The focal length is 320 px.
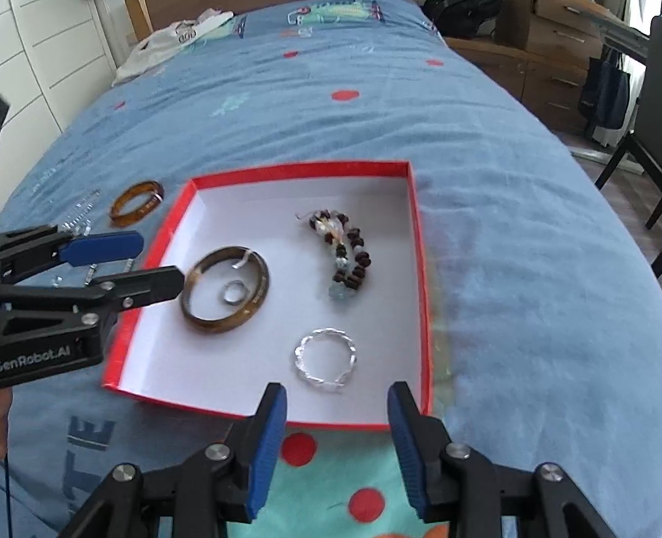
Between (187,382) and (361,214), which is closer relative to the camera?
(187,382)

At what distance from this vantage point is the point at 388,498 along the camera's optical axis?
5.41 inches

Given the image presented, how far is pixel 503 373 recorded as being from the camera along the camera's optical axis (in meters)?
0.17

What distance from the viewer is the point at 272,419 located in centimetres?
8.9

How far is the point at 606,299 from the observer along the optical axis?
0.608 ft

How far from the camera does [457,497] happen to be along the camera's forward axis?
56 millimetres

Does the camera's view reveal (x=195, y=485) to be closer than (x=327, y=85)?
Yes

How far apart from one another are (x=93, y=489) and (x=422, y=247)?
29.5 cm

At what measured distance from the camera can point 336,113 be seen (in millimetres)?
407

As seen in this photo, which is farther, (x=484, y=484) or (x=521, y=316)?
(x=521, y=316)

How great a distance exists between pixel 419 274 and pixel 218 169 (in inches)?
10.59

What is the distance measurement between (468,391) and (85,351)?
0.19m

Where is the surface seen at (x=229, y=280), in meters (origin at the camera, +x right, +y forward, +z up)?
(-0.081, 0.248, -0.008)

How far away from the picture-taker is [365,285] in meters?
0.23

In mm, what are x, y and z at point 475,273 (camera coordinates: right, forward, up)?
(103, 214, -1)

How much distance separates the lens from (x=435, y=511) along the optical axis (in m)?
0.06

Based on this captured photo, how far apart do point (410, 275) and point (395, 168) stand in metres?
0.09

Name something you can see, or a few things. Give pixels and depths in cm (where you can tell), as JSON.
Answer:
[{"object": "dark bead bracelet", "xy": [347, 258]}, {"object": "small silver ring", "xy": [234, 292]}, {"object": "white floor", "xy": [216, 373], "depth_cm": 20.2}, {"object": "amber bangle", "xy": [137, 203]}, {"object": "clear crystal bracelet", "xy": [324, 358]}]
